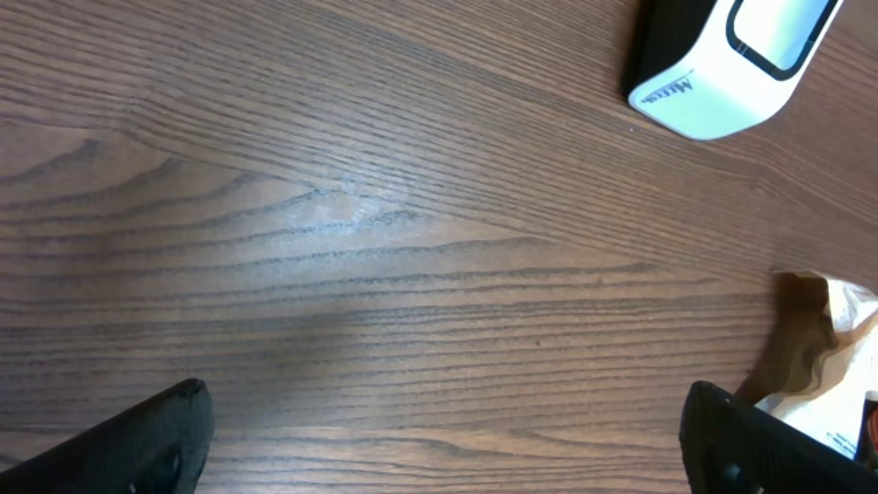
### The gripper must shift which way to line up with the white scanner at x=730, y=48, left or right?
right

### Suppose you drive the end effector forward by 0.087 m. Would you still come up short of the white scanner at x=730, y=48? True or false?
true

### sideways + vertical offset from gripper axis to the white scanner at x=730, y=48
right by 0.168 m / up by 0.063 m

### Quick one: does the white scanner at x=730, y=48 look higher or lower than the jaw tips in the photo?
higher

